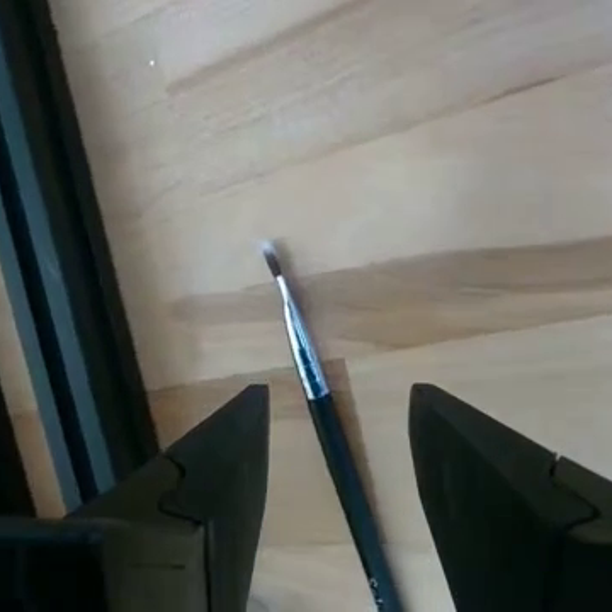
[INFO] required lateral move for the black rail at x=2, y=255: Left
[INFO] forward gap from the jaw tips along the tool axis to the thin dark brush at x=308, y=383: 2.6 centimetres
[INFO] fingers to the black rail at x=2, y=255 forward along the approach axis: 4.9 centimetres
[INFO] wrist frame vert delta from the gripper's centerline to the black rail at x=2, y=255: Up 1.8 centimetres
